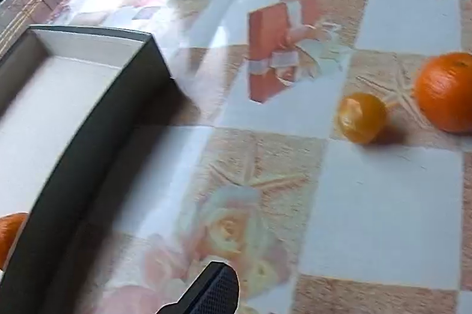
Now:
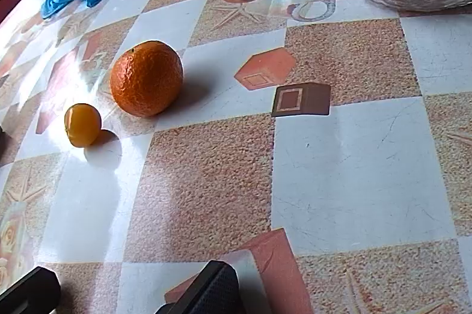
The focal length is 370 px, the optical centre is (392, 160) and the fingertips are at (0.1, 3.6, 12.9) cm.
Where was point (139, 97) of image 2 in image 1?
[461, 112]
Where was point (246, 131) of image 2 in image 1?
out of view
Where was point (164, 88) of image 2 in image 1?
out of view
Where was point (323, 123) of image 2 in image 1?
out of view
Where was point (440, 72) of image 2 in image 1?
out of view
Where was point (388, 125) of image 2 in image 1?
out of view
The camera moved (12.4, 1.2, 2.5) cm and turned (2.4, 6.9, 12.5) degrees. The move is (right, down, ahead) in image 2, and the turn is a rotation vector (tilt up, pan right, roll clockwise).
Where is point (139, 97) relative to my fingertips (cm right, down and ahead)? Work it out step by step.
In image 1: (461, 112)
Lens distortion: too large to triangulate
Estimated depth ≈ 13.7 cm
Right of the camera ≈ -11.4 cm
Down from the camera ≈ -2.8 cm
Offset = (right, down, depth) - fingertips = (-11.4, -2.8, 13.7) - (0.1, 3.6, 12.9) = (-11.5, -6.4, 0.8) cm
Would closing now pinch that exact spot? no
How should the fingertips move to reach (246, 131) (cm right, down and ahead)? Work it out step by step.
In image 1: out of view, so can't triangulate
Estimated depth ≈ 14.7 cm
Right of the camera ≈ -6.1 cm
Down from the camera ≈ -1.2 cm
Offset = (right, down, depth) - fingertips = (-6.1, -1.2, 14.7) - (0.1, 3.6, 12.9) = (-6.2, -4.8, 1.8) cm
Would closing now pinch that exact spot? no
